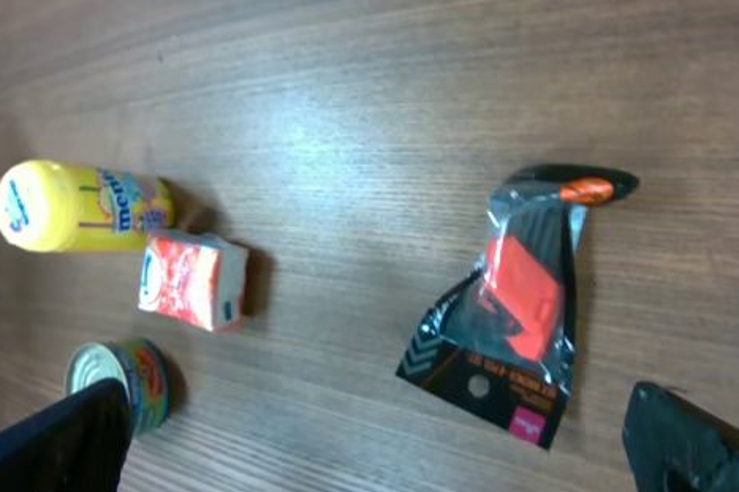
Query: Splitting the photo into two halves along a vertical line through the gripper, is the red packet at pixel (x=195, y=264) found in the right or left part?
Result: Left
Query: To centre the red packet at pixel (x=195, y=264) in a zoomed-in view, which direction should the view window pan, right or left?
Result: Left
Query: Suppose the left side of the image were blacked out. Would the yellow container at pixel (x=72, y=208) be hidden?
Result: Yes
